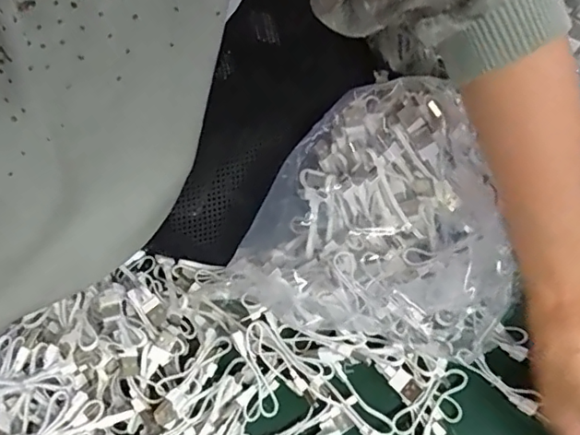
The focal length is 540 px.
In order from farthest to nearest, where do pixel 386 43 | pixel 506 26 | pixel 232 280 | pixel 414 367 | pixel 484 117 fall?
pixel 386 43 → pixel 232 280 → pixel 414 367 → pixel 484 117 → pixel 506 26

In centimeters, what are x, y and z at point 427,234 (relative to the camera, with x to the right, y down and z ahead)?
(9.9, 1.2, 38.7)

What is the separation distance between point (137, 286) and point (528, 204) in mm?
275

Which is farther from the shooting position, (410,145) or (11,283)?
(410,145)

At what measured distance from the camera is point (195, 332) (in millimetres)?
400

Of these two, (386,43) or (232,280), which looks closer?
(232,280)

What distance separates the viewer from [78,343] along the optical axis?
1.196 ft

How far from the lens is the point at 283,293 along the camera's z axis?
15.81 inches

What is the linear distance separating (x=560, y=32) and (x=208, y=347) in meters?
0.30

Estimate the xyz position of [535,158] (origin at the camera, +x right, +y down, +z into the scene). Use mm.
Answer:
(133, -32, 292)

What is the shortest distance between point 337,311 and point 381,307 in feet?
0.10

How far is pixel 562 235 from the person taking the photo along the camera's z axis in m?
0.30

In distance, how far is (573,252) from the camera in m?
0.30

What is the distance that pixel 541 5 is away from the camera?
0.917 feet

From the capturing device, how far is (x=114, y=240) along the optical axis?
376 mm

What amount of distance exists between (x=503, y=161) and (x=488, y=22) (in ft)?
0.26

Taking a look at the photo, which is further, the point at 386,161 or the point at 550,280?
the point at 386,161

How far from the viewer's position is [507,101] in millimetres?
288

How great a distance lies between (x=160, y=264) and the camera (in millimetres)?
432

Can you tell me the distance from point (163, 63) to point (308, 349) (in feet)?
0.74

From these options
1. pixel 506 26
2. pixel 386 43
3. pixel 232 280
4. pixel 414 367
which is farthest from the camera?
pixel 386 43

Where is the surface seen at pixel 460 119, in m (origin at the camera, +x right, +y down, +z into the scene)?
(0.117, -0.067, 0.369)

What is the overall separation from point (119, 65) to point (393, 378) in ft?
0.87
